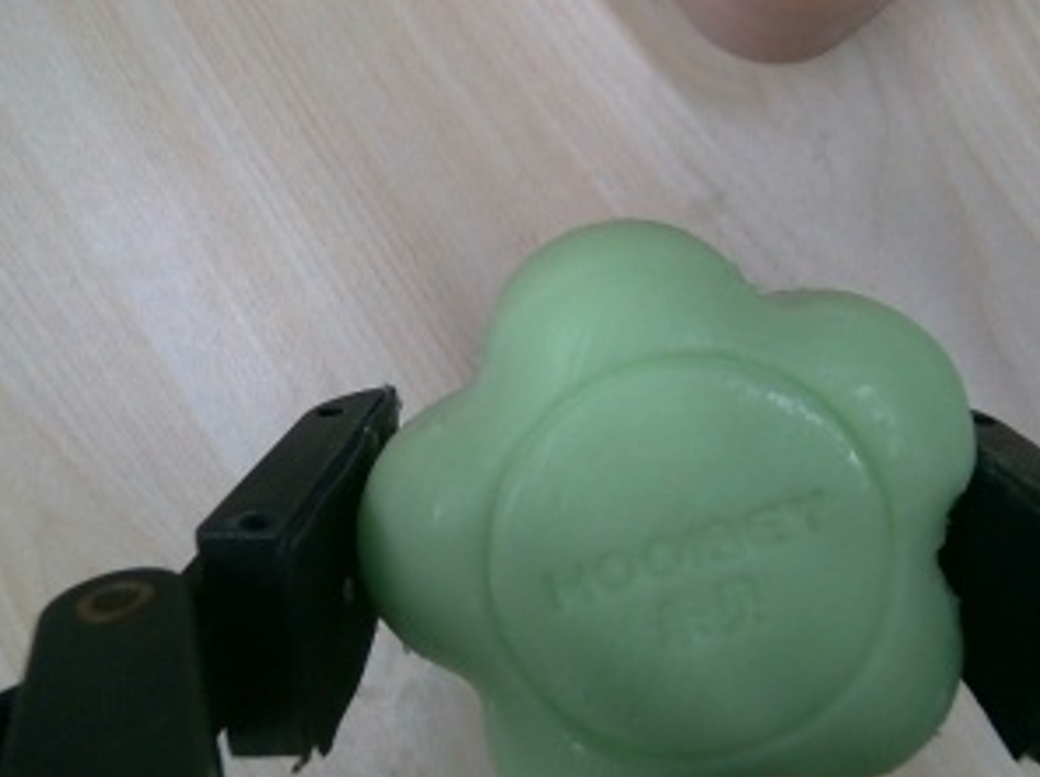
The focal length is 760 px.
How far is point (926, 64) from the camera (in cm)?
15.3
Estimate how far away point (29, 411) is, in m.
0.152
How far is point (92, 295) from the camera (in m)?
0.152
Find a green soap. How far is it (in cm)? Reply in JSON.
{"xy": [653, 512], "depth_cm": 6.7}
